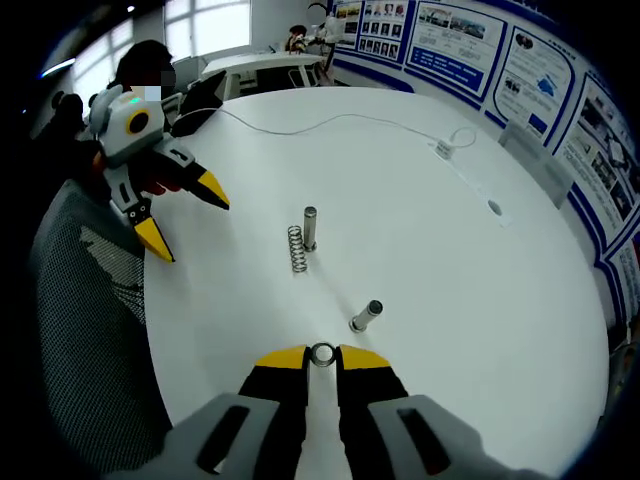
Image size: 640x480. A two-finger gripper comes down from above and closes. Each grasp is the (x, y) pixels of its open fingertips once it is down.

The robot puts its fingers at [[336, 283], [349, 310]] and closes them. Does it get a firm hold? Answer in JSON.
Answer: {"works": false, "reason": "finger_hits_object"}

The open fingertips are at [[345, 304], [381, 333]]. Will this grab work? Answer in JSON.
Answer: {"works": true}

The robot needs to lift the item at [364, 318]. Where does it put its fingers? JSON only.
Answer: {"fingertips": [[361, 303], [370, 331]]}

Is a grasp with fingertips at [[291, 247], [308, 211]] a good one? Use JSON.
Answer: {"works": true}

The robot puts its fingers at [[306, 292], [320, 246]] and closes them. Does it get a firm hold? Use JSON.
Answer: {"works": false, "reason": "misses"}

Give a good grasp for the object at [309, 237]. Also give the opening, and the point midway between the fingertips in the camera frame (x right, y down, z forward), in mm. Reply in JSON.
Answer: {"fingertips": [[294, 222], [318, 246]], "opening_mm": 38, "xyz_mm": [-18, -13, 211]}

